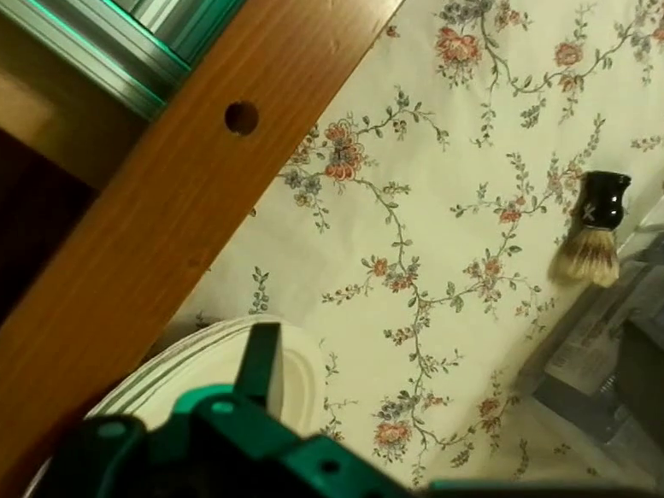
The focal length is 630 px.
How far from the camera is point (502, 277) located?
56.3 cm

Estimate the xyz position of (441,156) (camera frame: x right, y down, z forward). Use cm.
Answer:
(8.6, -7.2, 49.3)

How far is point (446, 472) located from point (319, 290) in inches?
9.72

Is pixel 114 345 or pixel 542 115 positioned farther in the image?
pixel 542 115

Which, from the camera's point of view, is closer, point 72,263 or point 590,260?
point 72,263

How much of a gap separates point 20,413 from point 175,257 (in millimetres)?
106

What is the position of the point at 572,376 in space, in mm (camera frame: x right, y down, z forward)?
(229, 121, 591)

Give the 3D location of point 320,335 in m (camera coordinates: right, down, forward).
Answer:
(-0.009, 0.068, 0.490)

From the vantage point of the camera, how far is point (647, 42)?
0.56 m

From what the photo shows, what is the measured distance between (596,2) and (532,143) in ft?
0.41

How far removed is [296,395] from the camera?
468 millimetres

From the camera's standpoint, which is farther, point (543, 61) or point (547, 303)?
point (547, 303)

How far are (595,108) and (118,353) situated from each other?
45.0cm

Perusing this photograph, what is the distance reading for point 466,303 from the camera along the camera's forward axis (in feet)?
1.81

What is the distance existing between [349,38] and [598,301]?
1.371 ft

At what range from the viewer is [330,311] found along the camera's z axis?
1.603 feet

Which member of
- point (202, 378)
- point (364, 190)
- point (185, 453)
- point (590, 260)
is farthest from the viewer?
point (590, 260)

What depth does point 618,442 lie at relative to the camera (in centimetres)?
51.9

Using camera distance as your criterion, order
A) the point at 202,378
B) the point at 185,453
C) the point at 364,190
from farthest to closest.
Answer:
the point at 364,190
the point at 202,378
the point at 185,453

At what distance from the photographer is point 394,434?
555 millimetres

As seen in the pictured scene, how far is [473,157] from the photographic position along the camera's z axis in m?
0.51

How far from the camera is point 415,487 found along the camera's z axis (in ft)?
1.91

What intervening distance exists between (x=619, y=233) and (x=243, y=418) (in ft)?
1.96
